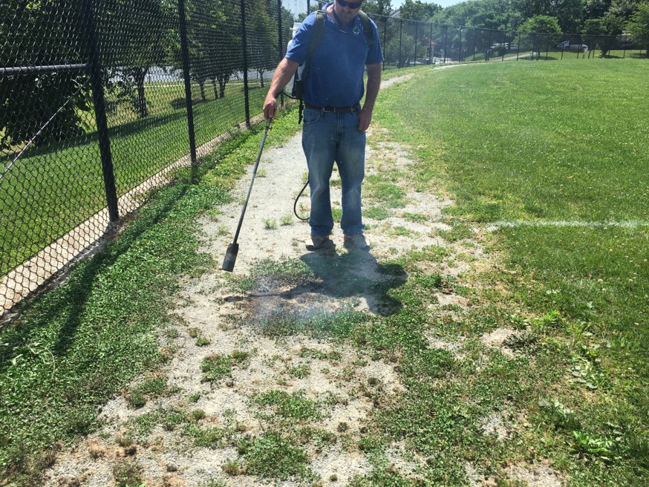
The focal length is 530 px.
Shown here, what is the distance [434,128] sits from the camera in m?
10.5

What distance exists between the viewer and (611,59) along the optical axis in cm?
3856

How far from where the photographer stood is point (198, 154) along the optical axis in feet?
26.3

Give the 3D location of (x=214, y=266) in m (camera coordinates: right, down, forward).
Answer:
(-0.93, 0.19, 4.41)

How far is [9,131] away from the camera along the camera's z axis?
22.7 ft

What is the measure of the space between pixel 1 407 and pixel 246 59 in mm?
8882

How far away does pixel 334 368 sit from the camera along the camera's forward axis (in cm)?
309

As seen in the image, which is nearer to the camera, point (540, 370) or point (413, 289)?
point (540, 370)

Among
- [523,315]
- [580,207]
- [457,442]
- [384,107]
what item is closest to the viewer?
[457,442]

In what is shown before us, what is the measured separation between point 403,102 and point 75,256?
1203 cm

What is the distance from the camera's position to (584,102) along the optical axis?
47.3ft

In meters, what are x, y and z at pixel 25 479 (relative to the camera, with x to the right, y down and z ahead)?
(-1.30, 1.03, 2.29)

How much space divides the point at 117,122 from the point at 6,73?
246 centimetres

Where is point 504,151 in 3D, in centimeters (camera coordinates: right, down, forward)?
(286, -147, 835)

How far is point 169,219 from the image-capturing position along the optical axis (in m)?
5.34

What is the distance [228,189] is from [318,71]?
8.58 ft

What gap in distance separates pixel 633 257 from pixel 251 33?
29.4 feet

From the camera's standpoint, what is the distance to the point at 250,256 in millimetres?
4613

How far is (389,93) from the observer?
1778cm

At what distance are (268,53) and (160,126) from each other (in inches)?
239

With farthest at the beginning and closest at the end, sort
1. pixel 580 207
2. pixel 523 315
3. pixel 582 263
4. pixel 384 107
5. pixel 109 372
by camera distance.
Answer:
pixel 384 107
pixel 580 207
pixel 582 263
pixel 523 315
pixel 109 372

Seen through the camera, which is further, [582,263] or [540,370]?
[582,263]

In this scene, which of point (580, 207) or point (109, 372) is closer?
point (109, 372)
